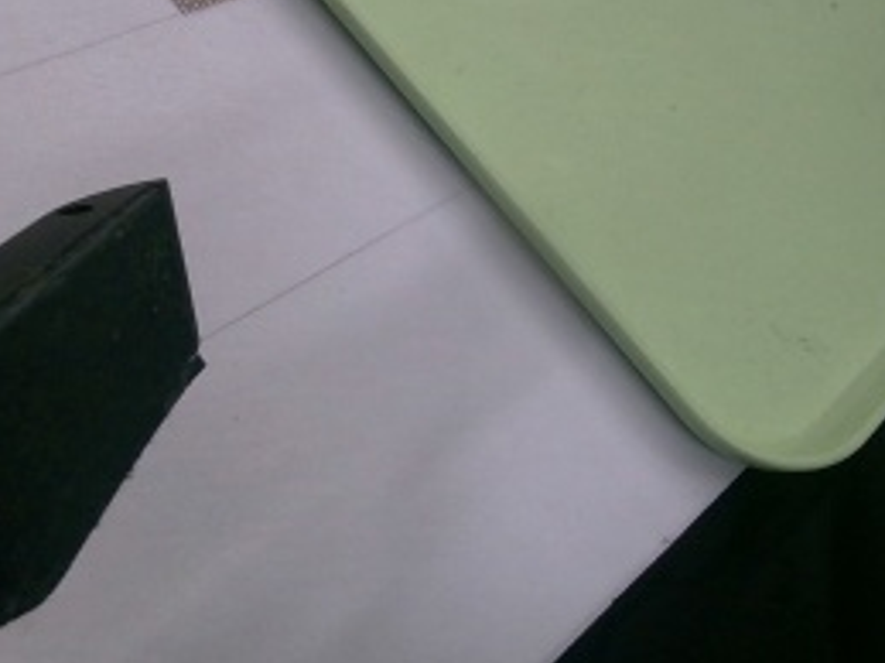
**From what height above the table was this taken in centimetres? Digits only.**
17.1

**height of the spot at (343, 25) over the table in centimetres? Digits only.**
0.0

